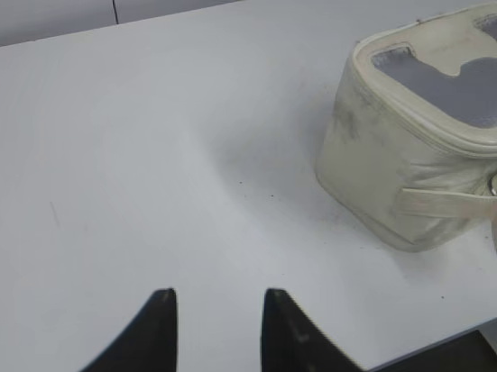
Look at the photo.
[INFO] lateral correction for the bag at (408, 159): right
[INFO] fingertip plane to the bag (millimeters): 227
